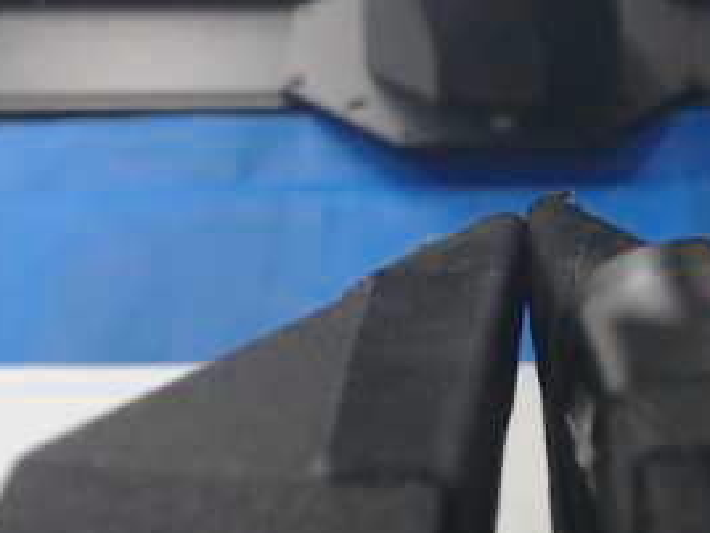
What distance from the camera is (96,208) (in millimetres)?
749

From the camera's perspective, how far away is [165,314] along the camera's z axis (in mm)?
678

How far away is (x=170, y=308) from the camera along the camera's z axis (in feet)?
2.235

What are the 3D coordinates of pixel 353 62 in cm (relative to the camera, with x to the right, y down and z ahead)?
(-0.1, -9.8, 82.6)

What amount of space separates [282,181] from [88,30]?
20.0 centimetres

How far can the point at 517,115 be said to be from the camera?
0.778m

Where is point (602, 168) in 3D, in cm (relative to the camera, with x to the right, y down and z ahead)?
(11.0, -4.4, 76.2)

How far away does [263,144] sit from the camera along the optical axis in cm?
79.2

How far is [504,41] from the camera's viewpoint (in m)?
0.766

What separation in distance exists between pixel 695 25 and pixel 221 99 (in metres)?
0.252

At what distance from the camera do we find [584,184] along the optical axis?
75.1 cm

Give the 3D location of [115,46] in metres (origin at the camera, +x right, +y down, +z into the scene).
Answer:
(-0.122, -0.113, 0.889)

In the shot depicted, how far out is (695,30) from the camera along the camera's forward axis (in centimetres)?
88.1

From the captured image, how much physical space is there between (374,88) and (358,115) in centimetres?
2.7

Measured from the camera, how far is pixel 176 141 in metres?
0.795

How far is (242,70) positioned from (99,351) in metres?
0.243
